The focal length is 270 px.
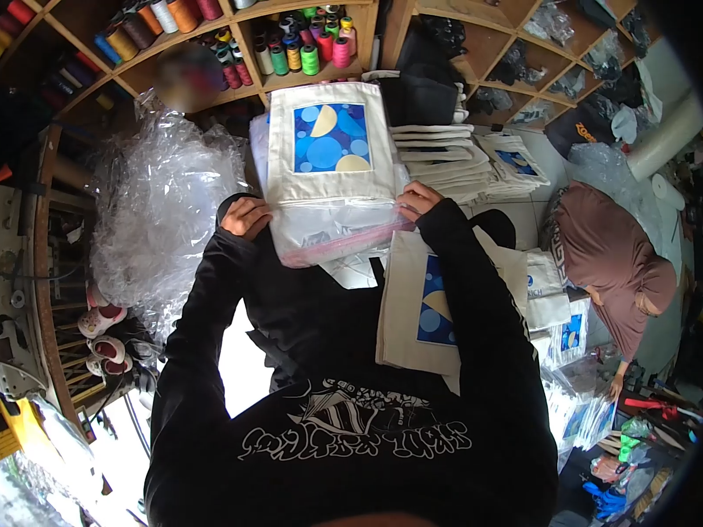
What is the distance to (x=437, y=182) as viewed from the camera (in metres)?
0.784

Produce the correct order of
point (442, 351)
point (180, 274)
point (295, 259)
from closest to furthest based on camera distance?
point (442, 351) < point (295, 259) < point (180, 274)

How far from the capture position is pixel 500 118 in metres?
1.054

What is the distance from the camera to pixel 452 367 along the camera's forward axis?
42.7 cm

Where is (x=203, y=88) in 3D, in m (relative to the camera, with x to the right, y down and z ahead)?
(-0.440, -0.555, 0.616)

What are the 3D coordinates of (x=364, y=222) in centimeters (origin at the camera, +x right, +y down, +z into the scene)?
(2.6, -8.2, 53.6)

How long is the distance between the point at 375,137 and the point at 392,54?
1.330ft

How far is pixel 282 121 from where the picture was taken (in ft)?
1.652

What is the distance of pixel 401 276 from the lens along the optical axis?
0.461 m

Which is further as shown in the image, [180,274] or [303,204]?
[180,274]

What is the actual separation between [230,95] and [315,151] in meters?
0.455

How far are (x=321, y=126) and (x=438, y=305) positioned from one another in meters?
0.411

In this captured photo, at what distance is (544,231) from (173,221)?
4.922 feet

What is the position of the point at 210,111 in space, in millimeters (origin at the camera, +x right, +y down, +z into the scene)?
(-592, -675, 920)

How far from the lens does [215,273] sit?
0.412 m

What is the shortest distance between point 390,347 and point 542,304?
0.634 m

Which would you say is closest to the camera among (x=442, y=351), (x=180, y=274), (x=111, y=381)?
(x=442, y=351)

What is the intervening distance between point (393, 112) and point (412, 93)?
8.3 centimetres

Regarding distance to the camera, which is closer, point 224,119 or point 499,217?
point 499,217

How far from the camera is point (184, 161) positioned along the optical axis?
580 mm

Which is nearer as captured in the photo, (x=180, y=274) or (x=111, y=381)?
(x=180, y=274)

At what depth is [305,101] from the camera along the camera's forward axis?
504mm

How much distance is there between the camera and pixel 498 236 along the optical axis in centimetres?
51.2
